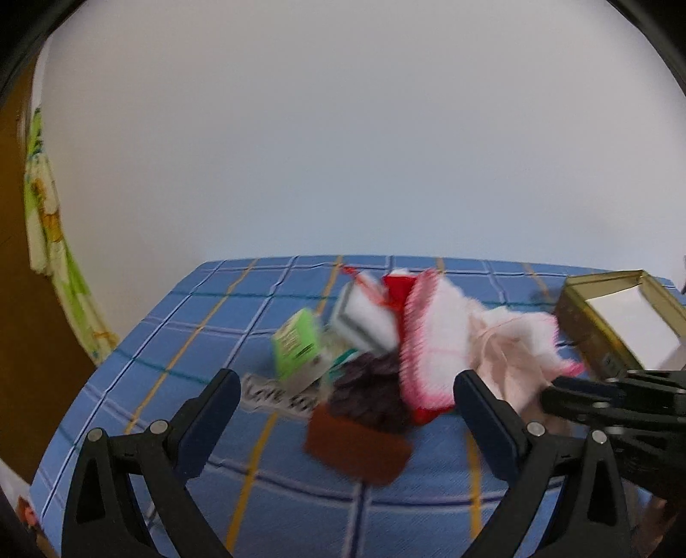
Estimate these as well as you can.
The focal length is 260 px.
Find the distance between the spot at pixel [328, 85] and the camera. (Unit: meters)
roughly 0.294 m
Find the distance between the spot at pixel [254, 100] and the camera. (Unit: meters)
roughly 0.317 m
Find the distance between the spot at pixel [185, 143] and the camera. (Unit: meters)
roughly 0.365 m
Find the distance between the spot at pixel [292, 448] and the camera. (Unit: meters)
roughly 0.175 m
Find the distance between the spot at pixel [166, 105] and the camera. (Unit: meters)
roughly 0.320 m
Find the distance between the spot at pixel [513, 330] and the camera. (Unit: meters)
roughly 0.203 m
